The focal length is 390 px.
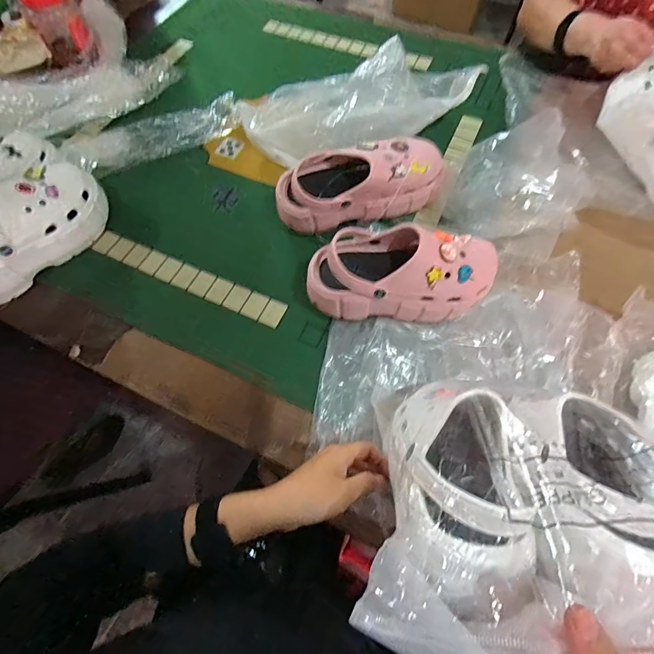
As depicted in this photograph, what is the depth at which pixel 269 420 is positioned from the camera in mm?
506

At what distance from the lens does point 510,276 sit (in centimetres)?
58.0

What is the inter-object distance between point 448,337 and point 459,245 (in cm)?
12.9

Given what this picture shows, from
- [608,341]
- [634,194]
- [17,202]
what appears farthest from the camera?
[634,194]

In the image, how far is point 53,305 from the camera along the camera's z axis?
22.66 inches

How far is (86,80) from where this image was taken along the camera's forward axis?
0.733 m

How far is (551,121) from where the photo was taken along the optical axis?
561 mm

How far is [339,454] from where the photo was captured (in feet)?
1.265

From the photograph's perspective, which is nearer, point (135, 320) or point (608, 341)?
point (608, 341)

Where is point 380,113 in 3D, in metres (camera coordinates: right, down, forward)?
(0.086, -0.343, 0.628)

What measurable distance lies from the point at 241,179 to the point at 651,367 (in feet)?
2.158

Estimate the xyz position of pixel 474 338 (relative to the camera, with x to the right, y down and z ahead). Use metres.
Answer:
(0.207, 0.016, 0.548)

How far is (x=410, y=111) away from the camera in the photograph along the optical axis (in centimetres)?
63.4

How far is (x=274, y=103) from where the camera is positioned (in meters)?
0.657

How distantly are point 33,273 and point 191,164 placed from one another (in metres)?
0.307

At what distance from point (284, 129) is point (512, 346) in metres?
0.508

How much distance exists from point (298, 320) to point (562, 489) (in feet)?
1.221

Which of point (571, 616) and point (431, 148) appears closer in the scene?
point (571, 616)

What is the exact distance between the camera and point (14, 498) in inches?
27.44

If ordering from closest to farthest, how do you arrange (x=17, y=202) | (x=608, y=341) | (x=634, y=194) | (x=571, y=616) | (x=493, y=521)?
(x=571, y=616) → (x=493, y=521) → (x=608, y=341) → (x=17, y=202) → (x=634, y=194)

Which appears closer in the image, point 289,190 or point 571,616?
point 571,616

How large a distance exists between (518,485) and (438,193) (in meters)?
0.466

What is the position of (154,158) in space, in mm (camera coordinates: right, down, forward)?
(-299, -292, 680)
